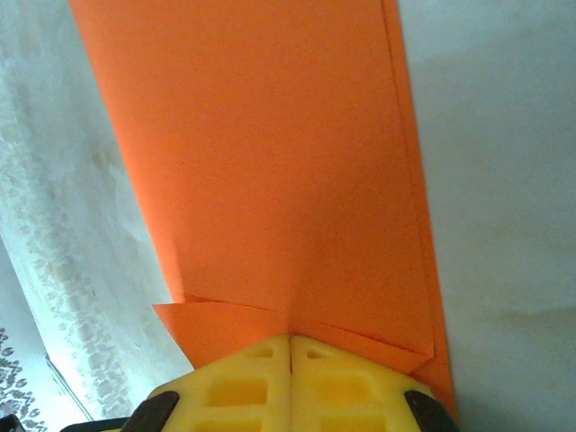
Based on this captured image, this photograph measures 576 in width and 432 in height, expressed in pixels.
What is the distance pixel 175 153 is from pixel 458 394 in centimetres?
9.0

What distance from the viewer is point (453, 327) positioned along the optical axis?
0.199 ft

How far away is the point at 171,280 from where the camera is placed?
0.131 m

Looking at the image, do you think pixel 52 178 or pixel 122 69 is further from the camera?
pixel 52 178

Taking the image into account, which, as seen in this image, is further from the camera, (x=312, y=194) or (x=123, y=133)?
(x=123, y=133)

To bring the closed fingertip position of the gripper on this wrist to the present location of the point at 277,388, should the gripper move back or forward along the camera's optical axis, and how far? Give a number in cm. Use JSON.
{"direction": "back", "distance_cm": 2.8}

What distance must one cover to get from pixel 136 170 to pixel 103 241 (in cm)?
7.8

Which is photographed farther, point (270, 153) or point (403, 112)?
point (270, 153)

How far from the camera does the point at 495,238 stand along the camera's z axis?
52 millimetres

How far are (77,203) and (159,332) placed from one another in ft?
0.282

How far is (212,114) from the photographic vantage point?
8.5cm

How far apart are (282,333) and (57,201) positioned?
0.651ft

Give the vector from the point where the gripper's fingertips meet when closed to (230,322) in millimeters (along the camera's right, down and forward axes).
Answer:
(-18, -4, 16)

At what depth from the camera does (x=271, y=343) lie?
8.4 centimetres

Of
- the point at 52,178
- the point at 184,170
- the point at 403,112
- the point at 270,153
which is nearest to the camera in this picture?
the point at 403,112

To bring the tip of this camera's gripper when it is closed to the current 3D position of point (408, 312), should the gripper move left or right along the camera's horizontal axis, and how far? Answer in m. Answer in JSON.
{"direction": "right", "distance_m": 0.022}

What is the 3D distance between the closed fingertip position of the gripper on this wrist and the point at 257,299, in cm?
1.7

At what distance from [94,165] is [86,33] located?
0.184ft

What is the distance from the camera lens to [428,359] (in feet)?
0.215

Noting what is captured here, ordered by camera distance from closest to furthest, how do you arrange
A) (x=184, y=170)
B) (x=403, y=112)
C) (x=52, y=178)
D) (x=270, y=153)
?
(x=403, y=112)
(x=270, y=153)
(x=184, y=170)
(x=52, y=178)

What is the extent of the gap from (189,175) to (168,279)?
0.166 feet

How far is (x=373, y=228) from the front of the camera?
65mm

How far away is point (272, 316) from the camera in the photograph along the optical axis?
9.4 centimetres

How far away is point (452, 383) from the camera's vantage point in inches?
2.53

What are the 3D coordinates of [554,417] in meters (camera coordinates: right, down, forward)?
(0.041, 0.030, 0.054)

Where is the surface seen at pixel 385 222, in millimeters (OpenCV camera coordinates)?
(17, 1, 63)

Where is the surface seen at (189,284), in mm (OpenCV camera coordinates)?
(-34, 22, 122)
